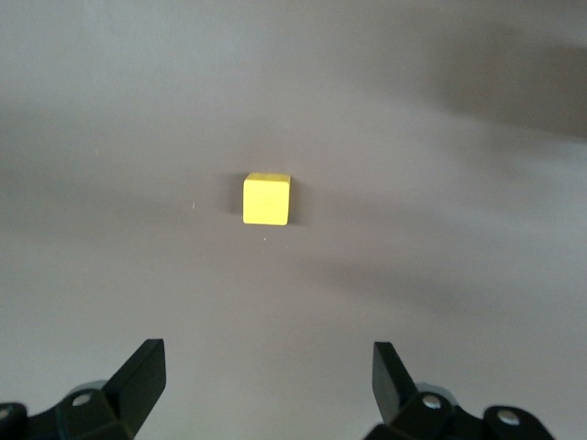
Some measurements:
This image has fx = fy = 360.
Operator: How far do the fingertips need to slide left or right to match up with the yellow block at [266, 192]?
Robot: Left by 1.9 centimetres
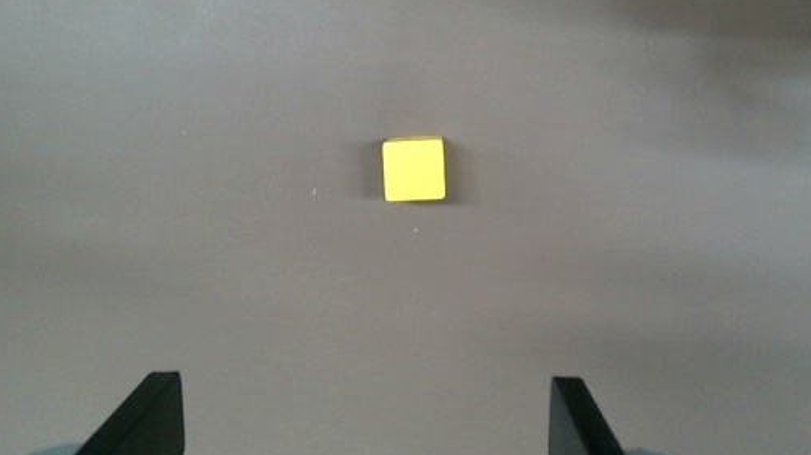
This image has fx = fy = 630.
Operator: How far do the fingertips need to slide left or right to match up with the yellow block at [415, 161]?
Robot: Right by 1.5 centimetres
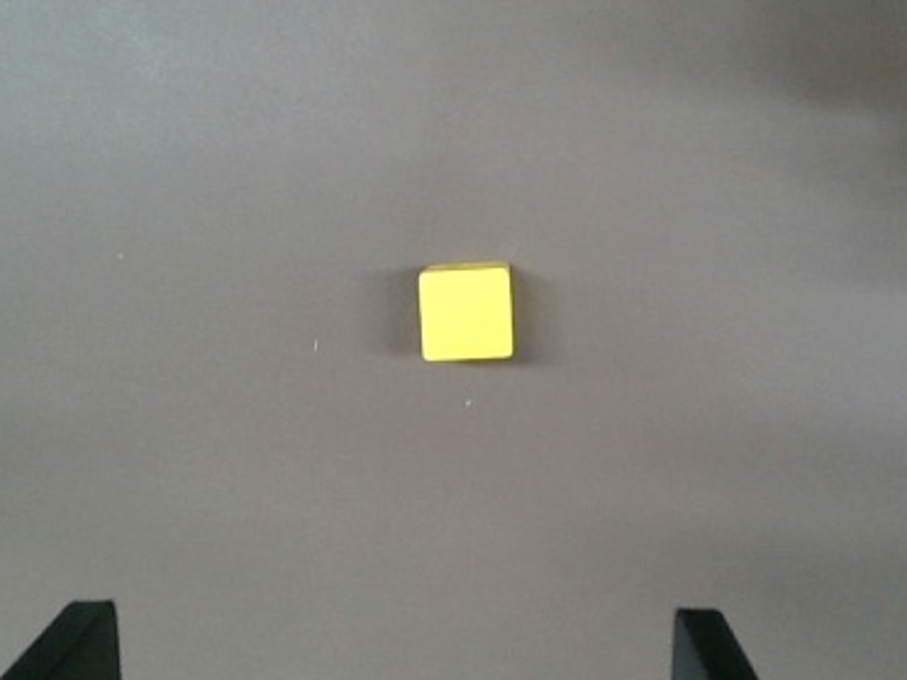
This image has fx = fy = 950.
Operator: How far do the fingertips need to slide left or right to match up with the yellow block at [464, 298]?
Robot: Right by 1.3 centimetres
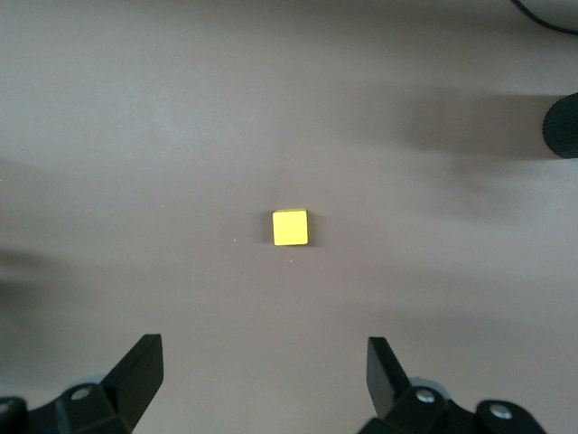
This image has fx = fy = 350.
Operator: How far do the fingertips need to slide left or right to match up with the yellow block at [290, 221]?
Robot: Right by 1.3 centimetres
